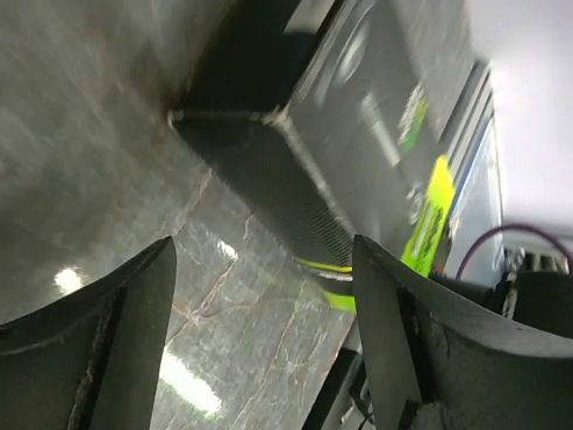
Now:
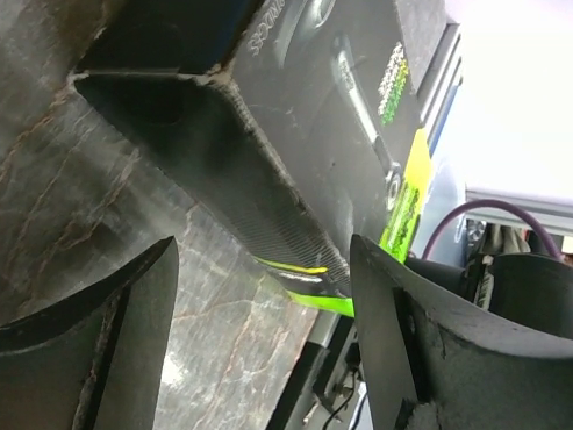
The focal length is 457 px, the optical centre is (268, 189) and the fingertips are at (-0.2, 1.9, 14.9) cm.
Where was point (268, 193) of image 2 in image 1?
[309, 202]
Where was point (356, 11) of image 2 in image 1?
[377, 66]
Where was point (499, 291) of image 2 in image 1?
[521, 304]
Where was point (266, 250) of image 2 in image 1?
[308, 251]
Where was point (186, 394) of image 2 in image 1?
[241, 373]
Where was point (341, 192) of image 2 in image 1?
[369, 205]
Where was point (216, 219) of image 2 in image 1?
[268, 226]
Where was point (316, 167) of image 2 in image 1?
[349, 184]
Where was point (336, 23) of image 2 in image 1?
[361, 76]
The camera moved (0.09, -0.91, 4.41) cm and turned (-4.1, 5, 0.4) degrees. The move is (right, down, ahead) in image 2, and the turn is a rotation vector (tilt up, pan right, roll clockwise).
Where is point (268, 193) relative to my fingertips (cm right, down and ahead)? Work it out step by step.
Same point in image 1: (309, 202)
Lens distortion: small
Corrected for the turn = (309, 202) rotated by (4.1, -5, -0.4) degrees = (269, 169)
Disparity in y = 169 − 193 = -24 px
Pixels from centre = 169 − 189 = -20 px
Depth = (focal length × move down − pixels from centre × move ahead) / disparity = (457 × (-0.91) − (-20) × 4.41) / (-24) = (-415.87 − (-88.2)) / (-24) = -327.67 / (-24) = 13.7 cm
Right of the camera = (x − centre x) × depth / focal length = (268 − 268) × 13.7 / 457 = 0.0 cm
Down from the camera = (y − centre y) × depth / focal length = (193 − 189) × 13.7 / 457 = 0.1 cm
From the fingertips = (right, down, depth) − fingertips = (0.0, 0.1, 13.7) − (-0.2, 1.9, 14.9) = (0.2, -1.8, -1.2) cm
Would closing now pinch that exact spot? no
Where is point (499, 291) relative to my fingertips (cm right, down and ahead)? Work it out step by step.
Same point in image 1: (521, 304)
Lens distortion: small
Corrected for the turn = (521, 304) rotated by (4.1, -5, -0.4) degrees = (469, 264)
Disparity in x = 469 − 499 = -30 px
Pixels from centre = 469 − 268 = 201 px
Depth = (focal length × move right − pixels from centre × move ahead) / disparity = (457 × 0.09 − 201 × 4.41) / (-30) = (41.13 − 886.41) / (-30) = -845.28 / (-30) = 28.2 cm
Right of the camera = (x − centre x) × depth / focal length = (499 − 268) × 28.2 / 457 = 14.3 cm
Down from the camera = (y − centre y) × depth / focal length = (291 − 189) × 28.2 / 457 = 6.3 cm
From the fingertips = (right, down, depth) − fingertips = (14.3, 6.3, 28.2) − (-0.2, 1.9, 14.9) = (14.5, 4.4, 13.3) cm
Would closing now pinch that exact spot? no
